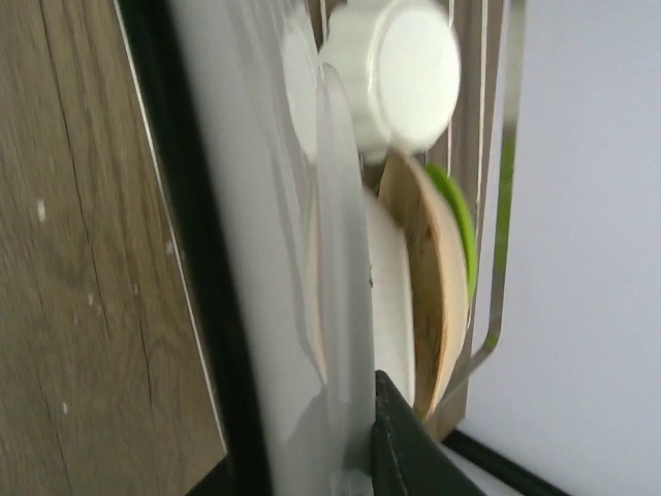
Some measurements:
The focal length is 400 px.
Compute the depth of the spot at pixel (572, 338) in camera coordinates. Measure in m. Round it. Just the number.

0.56

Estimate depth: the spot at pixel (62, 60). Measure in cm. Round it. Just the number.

22

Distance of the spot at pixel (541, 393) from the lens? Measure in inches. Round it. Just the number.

24

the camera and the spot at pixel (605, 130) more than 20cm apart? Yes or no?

Yes

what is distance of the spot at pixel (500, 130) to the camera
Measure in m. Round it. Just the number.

0.57

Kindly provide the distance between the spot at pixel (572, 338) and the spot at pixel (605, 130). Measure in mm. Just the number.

279

